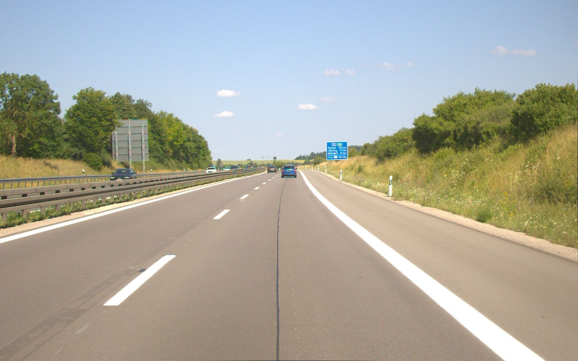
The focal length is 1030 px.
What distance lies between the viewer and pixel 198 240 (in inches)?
817

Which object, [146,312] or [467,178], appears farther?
[467,178]

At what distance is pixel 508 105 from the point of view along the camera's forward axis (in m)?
58.6

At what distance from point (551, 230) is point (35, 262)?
12.4m

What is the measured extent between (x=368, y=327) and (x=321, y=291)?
2.84 m

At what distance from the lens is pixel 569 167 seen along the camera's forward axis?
31.5 metres

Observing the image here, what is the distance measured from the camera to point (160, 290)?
12.5 meters

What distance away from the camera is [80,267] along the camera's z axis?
49.6ft

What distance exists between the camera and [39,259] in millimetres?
16461

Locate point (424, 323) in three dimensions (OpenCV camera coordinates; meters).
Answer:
(1.34, 1.42, 10.04)

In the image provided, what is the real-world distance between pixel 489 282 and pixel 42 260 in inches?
274

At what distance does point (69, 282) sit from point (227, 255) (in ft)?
15.3

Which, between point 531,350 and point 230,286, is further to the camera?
point 230,286

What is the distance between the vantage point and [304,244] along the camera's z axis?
65.0 ft

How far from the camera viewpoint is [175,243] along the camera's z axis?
1984 centimetres

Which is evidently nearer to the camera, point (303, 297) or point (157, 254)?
point (303, 297)

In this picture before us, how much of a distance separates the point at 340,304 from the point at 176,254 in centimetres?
654

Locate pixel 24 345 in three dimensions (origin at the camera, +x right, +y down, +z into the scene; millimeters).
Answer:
(-2205, 1412, 8675)

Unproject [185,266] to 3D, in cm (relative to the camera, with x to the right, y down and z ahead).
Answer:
(-152, 133, 1542)

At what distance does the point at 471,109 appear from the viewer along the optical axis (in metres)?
70.4

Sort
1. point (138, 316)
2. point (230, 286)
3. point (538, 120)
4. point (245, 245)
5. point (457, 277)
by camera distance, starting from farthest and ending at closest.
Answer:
point (538, 120) > point (245, 245) > point (457, 277) > point (230, 286) > point (138, 316)

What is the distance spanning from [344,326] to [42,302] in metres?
3.54

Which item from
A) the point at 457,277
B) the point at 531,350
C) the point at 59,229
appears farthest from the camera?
the point at 59,229
